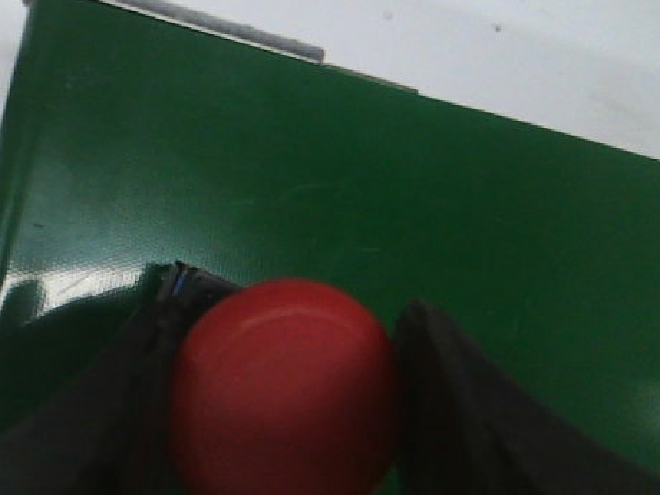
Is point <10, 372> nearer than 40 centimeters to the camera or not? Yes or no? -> Yes.
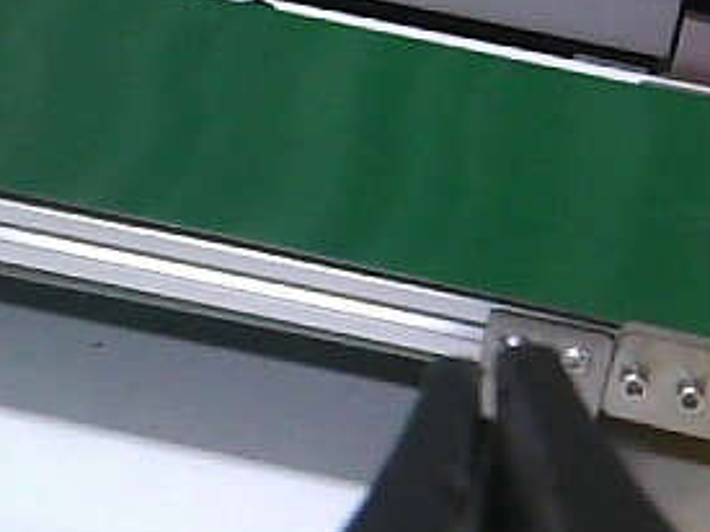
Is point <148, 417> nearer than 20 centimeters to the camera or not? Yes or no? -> No.
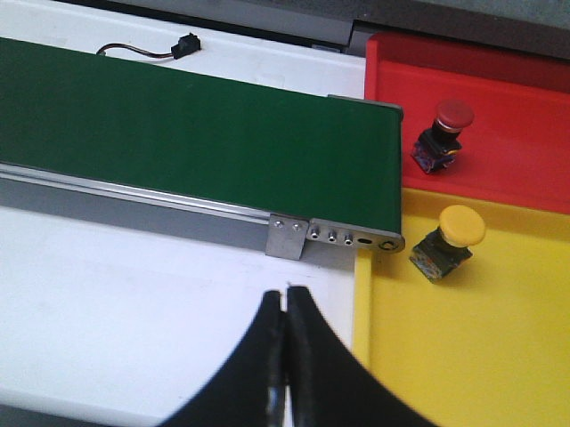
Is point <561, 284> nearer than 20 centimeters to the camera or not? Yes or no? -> No.
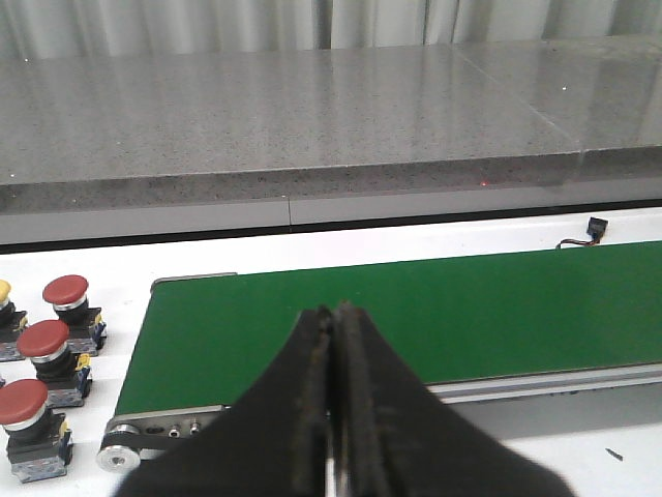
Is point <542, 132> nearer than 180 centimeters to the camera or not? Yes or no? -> Yes.
